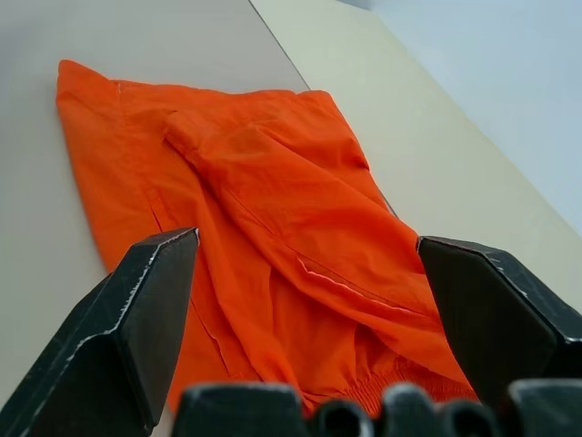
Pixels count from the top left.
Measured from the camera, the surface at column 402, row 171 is 18.0 inches away.
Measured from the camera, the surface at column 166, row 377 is 2.9 inches away.
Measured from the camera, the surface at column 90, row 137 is 10.6 inches away.
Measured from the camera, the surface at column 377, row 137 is 18.9 inches away.
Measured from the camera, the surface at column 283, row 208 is 10.8 inches away.
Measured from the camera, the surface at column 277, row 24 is 21.6 inches away.
